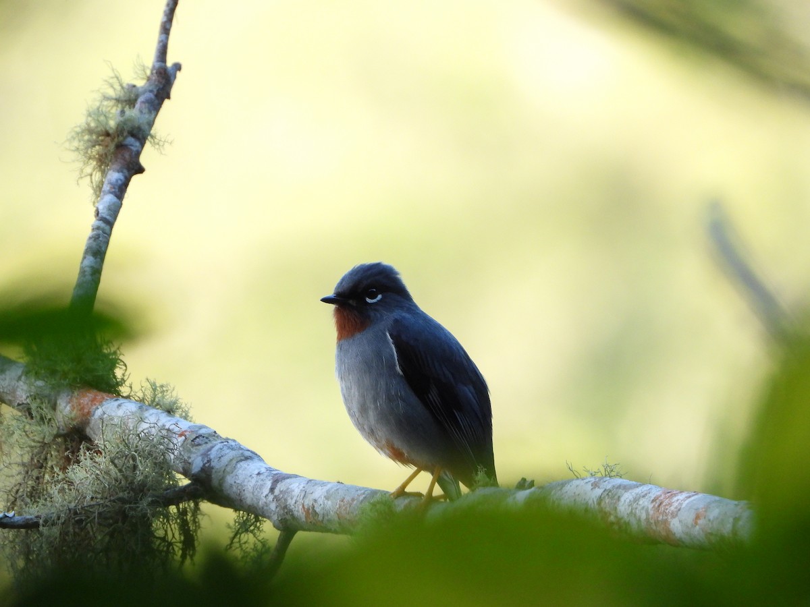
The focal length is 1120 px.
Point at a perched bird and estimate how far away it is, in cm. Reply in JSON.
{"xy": [410, 381], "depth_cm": 60.9}
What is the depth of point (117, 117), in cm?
61.9
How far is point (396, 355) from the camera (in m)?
0.613
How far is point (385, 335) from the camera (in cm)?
62.5
